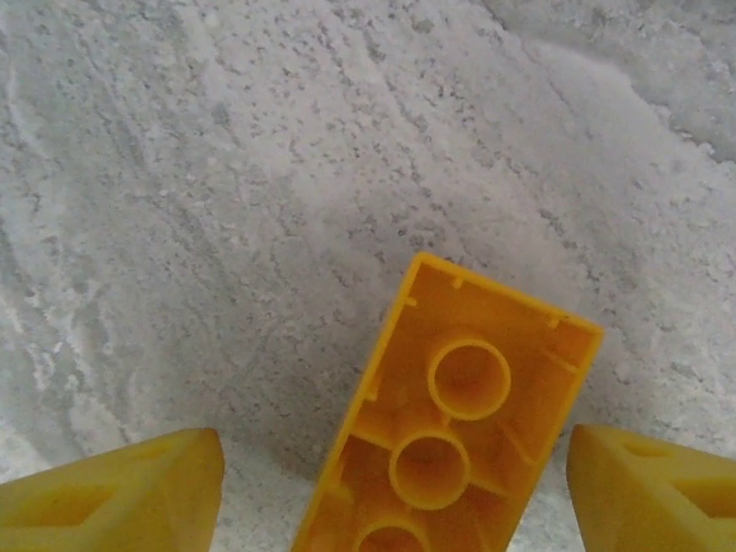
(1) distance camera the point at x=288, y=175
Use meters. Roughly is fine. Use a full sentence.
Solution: Looking through the camera, the point at x=288, y=175 is about 0.10 m away.
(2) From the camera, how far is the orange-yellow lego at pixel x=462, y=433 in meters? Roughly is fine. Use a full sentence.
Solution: Measured from the camera, the orange-yellow lego at pixel x=462, y=433 is 0.09 m away.
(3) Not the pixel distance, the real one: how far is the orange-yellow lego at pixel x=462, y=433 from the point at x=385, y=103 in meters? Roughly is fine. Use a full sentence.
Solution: The orange-yellow lego at pixel x=462, y=433 and the point at x=385, y=103 sit about 0.06 m from each other.
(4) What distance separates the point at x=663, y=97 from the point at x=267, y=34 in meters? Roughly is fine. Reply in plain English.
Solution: Straight-line distance, the point at x=663, y=97 to the point at x=267, y=34: 0.08 m.
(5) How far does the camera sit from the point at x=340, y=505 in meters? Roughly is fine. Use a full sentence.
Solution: From the lens, the point at x=340, y=505 is about 0.08 m away.
